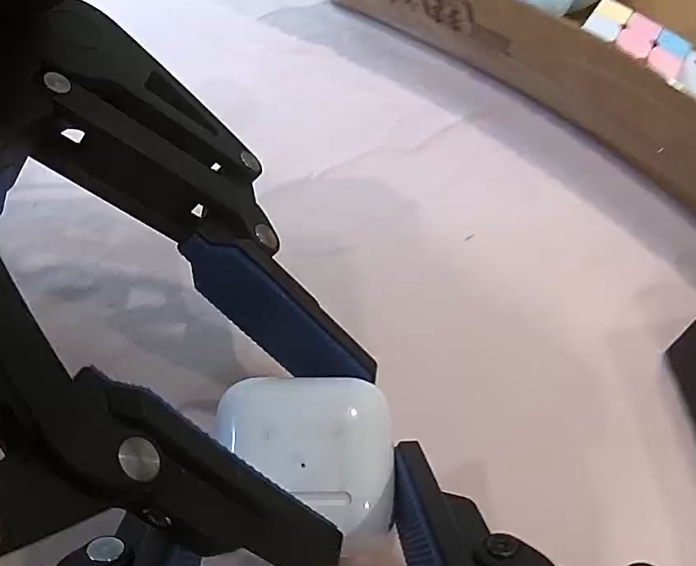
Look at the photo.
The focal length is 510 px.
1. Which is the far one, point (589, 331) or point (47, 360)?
Point (589, 331)
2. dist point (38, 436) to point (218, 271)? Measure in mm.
71 millimeters
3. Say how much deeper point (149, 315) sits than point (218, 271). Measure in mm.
63 millimeters
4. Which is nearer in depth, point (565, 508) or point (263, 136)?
Point (565, 508)
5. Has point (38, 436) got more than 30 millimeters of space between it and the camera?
Yep
